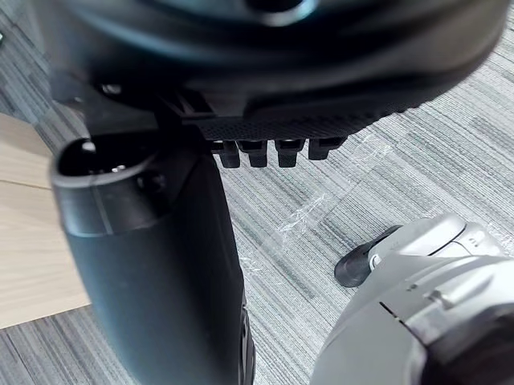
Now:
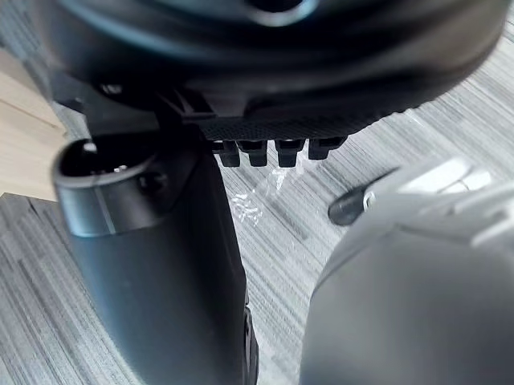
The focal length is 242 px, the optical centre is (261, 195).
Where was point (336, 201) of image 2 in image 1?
[341, 260]
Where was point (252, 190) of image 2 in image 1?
[258, 248]
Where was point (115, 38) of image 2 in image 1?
on the gripper
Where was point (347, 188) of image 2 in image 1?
[351, 247]
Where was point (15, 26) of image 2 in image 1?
[23, 90]
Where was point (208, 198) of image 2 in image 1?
on the gripper
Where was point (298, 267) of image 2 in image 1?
[307, 325]
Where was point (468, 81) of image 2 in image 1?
[468, 131]
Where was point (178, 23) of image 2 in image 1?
on the gripper
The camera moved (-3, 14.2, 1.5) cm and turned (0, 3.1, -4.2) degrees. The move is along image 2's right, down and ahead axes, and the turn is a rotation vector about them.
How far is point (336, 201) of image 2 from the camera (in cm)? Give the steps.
Same point in image 1: (341, 260)
Lens distortion: small
Corrected for the turn = (341, 260) rotated by (0, -3.1, 4.2) degrees = (322, 264)
Parallax in y = 264 - 201 = 63 px
Pixels from centre = 264 - 195 = 69 px
Depth = (focal length * move down - pixels from centre * move ahead) / parallax = (242 * 14.2 - 69 * 1.5) / 63 = (3436.4 - 103.5) / 63 = 3332.9 / 63 = 52.9 cm
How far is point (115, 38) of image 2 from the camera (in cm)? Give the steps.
Same point in image 1: it moves with the camera, so can't triangulate
Estimated depth ~ 4.1 cm
